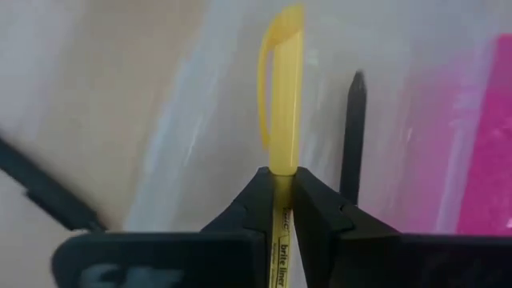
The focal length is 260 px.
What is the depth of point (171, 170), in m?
0.132
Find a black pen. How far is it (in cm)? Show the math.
Location: (350, 137)
Endpoints: (344, 136), (363, 138)
Span in pixels = √((363 − 344)² + (138 − 136)²) = 19 px
Actual span ≈ 1.1 cm
Distance from the camera = focal length × actual span ÷ span in pixels = 260 × 1.1 ÷ 19 = 15.1 cm
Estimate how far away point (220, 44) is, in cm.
14.1
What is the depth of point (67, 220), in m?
0.119
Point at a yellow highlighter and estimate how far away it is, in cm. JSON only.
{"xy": [282, 104], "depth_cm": 9.7}
